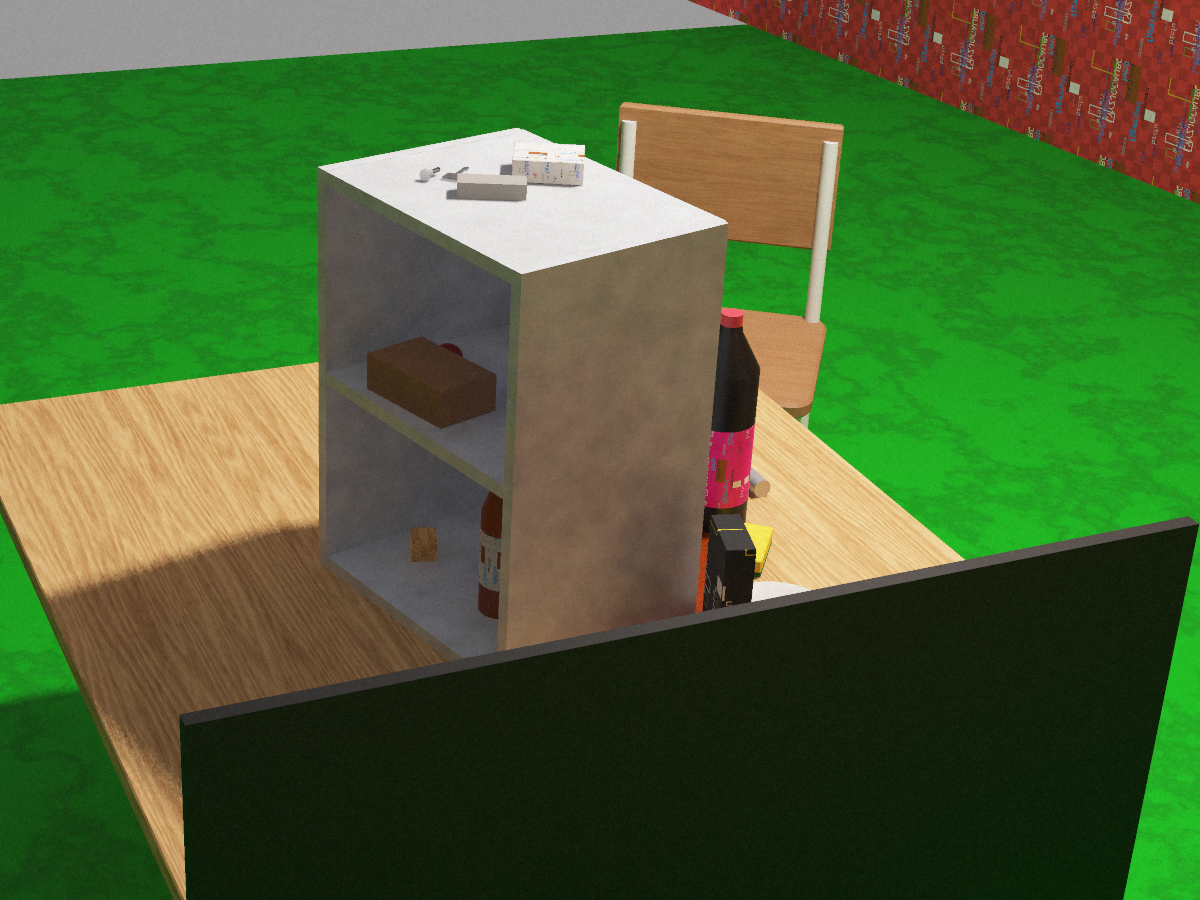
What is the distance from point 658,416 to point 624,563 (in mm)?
191

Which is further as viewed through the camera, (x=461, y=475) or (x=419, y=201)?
(x=461, y=475)

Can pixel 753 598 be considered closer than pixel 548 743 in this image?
No

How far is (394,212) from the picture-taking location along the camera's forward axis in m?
2.483

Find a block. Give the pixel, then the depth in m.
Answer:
(492, 187), 2.515 m

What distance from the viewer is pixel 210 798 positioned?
206.5cm

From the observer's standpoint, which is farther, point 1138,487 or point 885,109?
point 885,109

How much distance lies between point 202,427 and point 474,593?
637 mm

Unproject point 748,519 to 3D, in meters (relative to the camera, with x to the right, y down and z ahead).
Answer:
(0.207, 0.097, 3.006)

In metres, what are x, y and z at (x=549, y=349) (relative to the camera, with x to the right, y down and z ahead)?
(-0.056, -0.111, 2.385)

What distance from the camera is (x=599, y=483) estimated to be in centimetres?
252.0

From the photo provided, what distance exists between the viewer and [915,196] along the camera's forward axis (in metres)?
6.238

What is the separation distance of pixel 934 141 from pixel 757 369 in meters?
4.008

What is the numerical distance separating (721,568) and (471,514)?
1.589 feet

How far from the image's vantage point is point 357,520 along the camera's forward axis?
2.823 meters

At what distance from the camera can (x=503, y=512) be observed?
2.458m

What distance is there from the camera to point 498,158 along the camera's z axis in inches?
104.53

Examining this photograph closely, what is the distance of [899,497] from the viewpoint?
4.523 m
